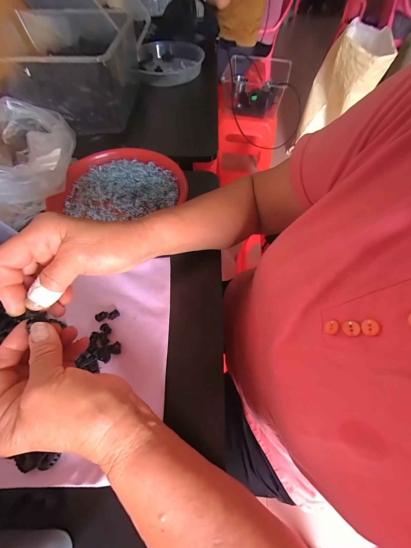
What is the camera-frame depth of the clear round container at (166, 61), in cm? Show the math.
Opposite edges: (138, 56), (205, 56)
Actual size across the view ≈ 21.4 cm
Apparent size = 205 - 138 = 67 px
Focal length ≈ 210 px
Distance from the camera = focal length × actual size / apparent size = 210 × 21.4 / 67 = 67.1 cm
